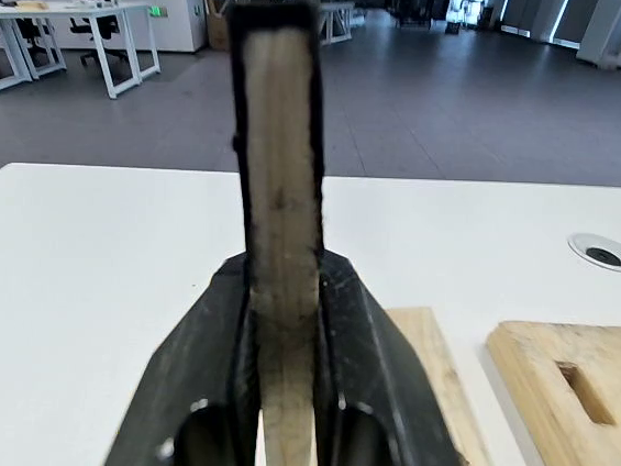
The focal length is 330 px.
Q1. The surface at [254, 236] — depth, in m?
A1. 0.060 meters

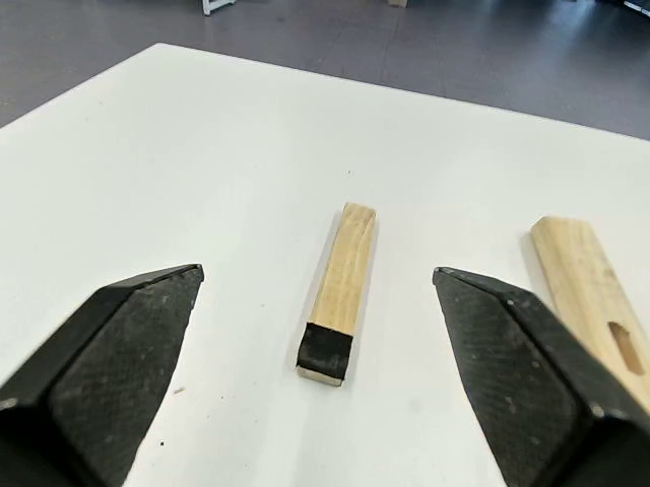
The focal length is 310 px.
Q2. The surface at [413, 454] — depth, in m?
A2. 0.135 meters

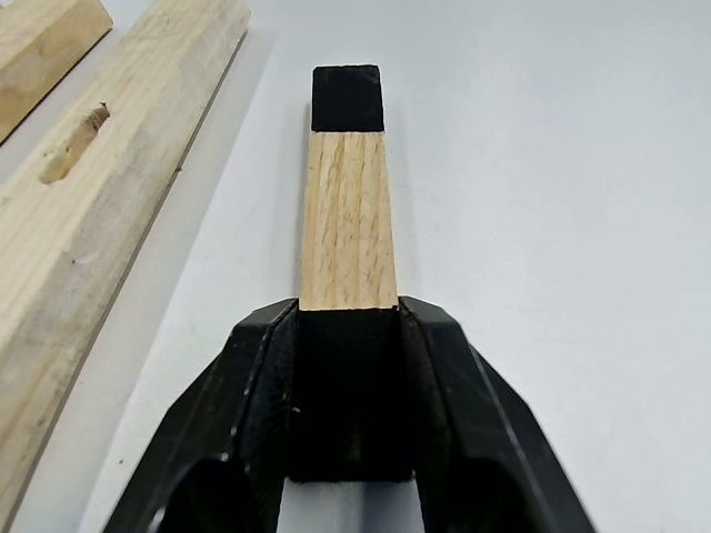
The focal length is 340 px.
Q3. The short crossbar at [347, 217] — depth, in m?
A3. 0.104 meters

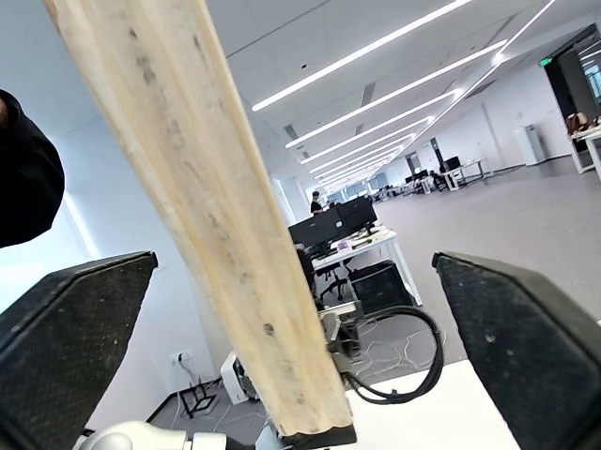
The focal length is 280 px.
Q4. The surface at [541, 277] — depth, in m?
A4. 0.062 meters

